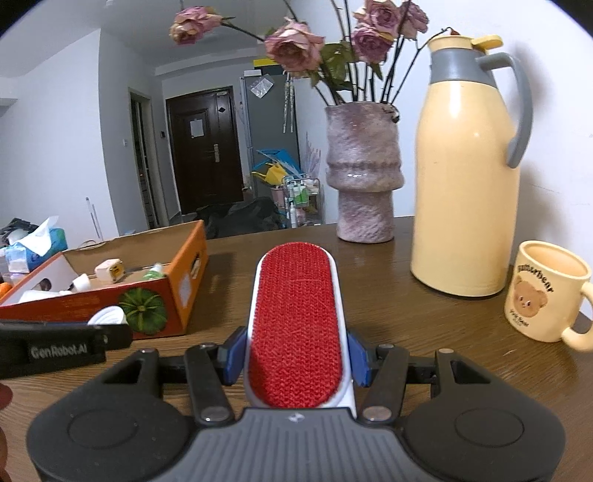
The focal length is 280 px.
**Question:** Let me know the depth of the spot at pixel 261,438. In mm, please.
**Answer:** Maybe 49 mm.

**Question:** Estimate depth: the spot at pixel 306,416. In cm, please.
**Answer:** About 5.6 cm.

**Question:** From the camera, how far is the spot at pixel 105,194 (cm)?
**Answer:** The camera is 219.4 cm from the spot at pixel 105,194.

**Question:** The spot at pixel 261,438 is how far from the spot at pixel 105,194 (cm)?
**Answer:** approx 297.2 cm

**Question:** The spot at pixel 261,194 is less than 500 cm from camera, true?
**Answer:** yes

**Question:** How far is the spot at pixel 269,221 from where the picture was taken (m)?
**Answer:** The depth is 1.504 m.

